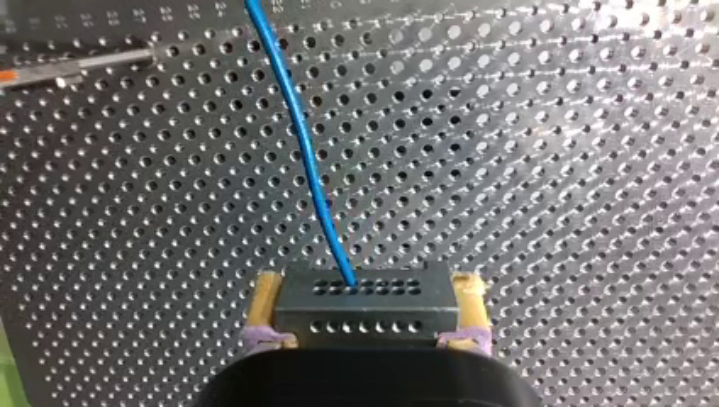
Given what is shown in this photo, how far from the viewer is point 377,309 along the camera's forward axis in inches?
4.44

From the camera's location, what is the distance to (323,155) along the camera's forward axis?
0.394 meters

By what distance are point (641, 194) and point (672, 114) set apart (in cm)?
6.0

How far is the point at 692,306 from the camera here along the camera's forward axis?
0.409 m

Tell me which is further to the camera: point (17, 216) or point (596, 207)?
point (17, 216)

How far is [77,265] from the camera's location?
0.447 metres

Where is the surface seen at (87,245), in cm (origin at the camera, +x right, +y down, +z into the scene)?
(-23.6, 2.3, 44.1)

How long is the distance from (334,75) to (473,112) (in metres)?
0.103

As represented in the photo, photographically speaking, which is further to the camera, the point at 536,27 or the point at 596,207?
the point at 596,207

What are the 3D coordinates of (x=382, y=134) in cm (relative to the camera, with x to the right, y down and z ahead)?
(1.5, -6.2, 37.9)

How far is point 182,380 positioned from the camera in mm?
487

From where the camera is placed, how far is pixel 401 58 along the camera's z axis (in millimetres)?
357

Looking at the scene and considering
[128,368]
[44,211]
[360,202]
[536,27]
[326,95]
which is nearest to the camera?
[536,27]

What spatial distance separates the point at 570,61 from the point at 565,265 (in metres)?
0.156

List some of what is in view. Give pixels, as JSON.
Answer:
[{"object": "thin blue cable", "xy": [311, 170]}]

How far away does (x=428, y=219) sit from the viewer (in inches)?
15.81

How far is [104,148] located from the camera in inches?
15.88

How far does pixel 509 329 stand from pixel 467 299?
0.332 meters
